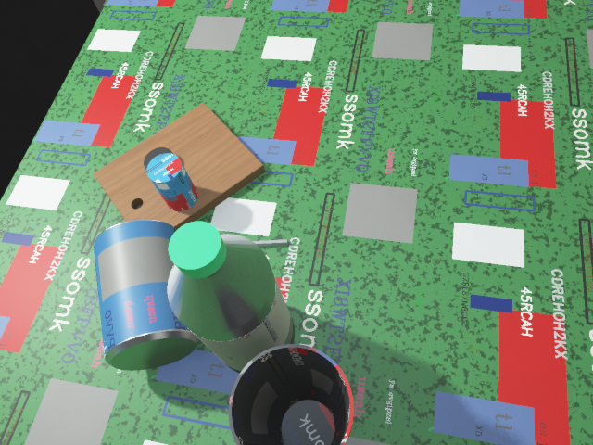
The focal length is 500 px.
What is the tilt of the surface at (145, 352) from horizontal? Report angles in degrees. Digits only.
90
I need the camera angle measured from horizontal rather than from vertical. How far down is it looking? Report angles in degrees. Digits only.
61
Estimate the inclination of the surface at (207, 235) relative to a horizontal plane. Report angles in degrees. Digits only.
0
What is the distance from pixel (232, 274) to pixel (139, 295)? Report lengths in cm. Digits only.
12.4
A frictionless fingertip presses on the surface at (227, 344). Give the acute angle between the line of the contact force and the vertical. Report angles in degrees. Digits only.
90
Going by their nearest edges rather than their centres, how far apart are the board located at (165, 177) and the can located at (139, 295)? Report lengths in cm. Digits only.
0.4
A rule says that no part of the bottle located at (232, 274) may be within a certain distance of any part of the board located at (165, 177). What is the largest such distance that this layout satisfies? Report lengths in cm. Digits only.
9.8
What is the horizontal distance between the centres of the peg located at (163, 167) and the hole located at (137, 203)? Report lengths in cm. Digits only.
4.7
